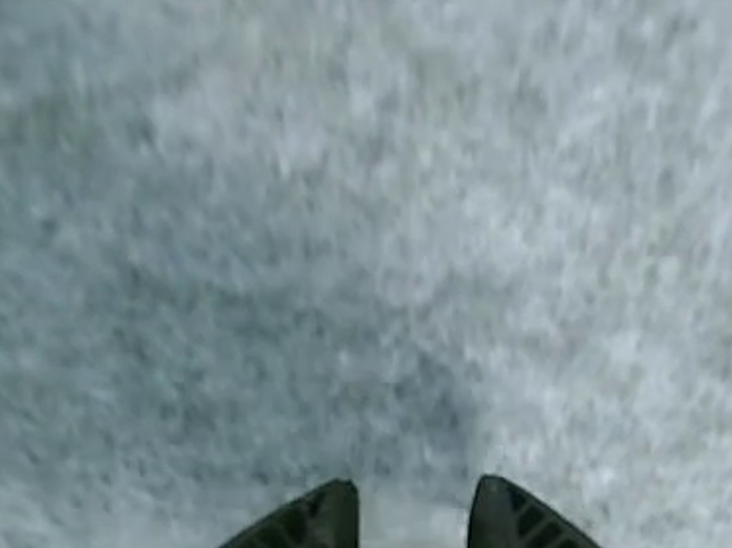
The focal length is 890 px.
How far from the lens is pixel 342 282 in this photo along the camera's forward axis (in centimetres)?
13.0

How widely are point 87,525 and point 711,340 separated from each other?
97 mm

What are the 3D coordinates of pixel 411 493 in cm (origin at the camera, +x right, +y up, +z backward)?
(0.7, -3.3, -13.1)

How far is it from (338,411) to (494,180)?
41 millimetres

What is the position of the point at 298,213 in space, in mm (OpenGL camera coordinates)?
(-9, 8, -130)

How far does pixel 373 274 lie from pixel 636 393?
0.042 metres

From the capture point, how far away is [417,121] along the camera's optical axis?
12.6 centimetres

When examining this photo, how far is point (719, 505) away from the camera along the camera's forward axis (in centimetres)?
12.4

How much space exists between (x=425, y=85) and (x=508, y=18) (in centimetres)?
1.4

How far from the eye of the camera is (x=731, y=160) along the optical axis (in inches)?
4.70

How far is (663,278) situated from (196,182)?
0.222ft

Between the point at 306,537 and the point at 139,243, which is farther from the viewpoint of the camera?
the point at 139,243

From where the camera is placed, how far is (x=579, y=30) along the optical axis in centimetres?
12.1

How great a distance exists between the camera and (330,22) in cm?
12.7

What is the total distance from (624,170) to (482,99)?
0.072 feet

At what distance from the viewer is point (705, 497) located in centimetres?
12.4

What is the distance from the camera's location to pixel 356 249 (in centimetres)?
12.9

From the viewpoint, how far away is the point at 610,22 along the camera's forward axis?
0.395ft

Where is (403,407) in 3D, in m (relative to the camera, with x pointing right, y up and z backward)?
(0.005, -0.020, -0.130)
